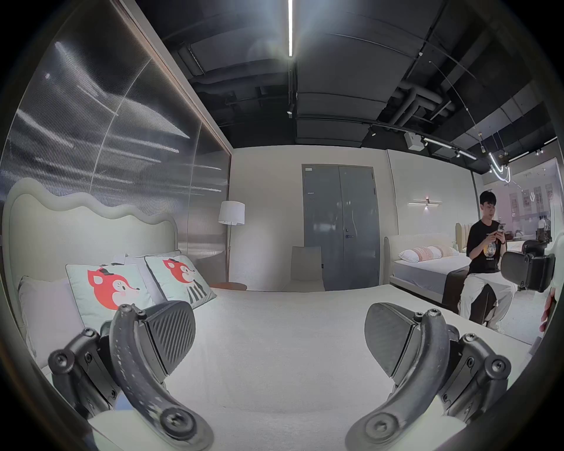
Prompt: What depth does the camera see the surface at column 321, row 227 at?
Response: About 289.5 cm

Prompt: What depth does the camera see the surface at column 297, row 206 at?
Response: About 294.5 cm

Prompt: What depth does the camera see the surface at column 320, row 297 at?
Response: About 114.1 cm

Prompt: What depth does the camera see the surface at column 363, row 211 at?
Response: About 287.5 cm

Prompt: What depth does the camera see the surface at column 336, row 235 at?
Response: About 286.8 cm

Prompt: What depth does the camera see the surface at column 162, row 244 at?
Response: About 118.8 cm

